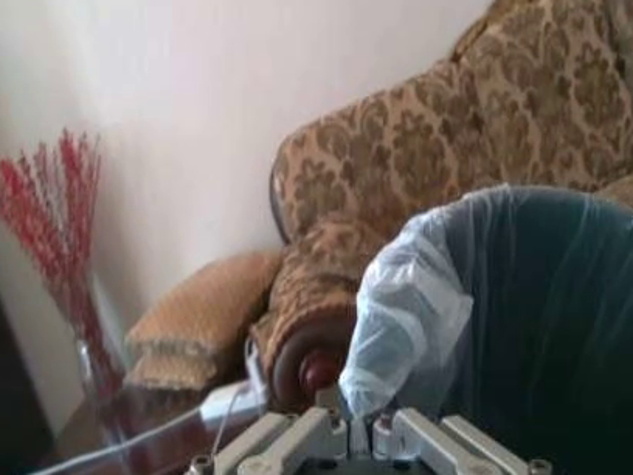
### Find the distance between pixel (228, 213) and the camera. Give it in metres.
2.030

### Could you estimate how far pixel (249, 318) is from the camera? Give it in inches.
62.4

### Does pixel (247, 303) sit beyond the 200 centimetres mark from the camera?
no

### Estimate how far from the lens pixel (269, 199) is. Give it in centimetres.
202.5

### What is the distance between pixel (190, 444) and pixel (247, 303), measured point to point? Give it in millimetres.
381

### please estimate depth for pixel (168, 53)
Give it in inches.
77.2

